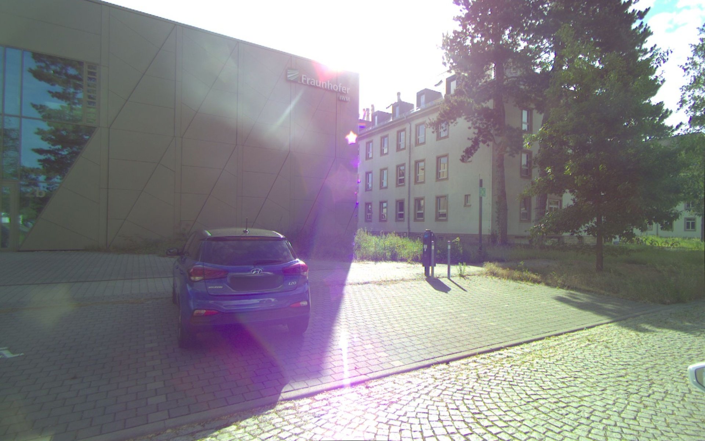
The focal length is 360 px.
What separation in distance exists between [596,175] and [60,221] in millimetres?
19454

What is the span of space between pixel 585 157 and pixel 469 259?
5.90m

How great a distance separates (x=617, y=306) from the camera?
7.58 metres

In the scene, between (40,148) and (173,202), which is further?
(40,148)

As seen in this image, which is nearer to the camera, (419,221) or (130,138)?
(130,138)

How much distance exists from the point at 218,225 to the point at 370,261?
26.6 ft

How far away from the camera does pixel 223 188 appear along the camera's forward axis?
17.4m

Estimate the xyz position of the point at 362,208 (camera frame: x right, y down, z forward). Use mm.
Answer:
(908, -1623, 42706)

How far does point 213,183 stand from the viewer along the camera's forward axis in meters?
17.2

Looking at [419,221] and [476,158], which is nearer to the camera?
[476,158]

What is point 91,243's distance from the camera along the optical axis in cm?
1464

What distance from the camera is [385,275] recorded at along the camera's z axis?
10.7m

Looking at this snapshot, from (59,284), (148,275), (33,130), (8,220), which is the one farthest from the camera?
(33,130)

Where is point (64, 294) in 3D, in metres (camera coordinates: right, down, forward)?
(-5.61, 1.32, 6.99)

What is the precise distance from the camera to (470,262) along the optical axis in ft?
46.8

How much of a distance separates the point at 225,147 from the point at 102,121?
16.1 ft

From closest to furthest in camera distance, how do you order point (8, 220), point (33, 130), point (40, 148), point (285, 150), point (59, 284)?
1. point (59, 284)
2. point (8, 220)
3. point (285, 150)
4. point (33, 130)
5. point (40, 148)

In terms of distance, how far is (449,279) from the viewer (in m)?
10.3

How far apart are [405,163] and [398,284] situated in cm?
2807

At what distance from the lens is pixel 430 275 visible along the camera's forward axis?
10815mm

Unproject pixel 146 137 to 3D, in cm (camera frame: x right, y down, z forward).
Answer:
(-910, -358, 1576)

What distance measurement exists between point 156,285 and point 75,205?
9.56 m

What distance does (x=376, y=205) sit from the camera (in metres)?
40.3
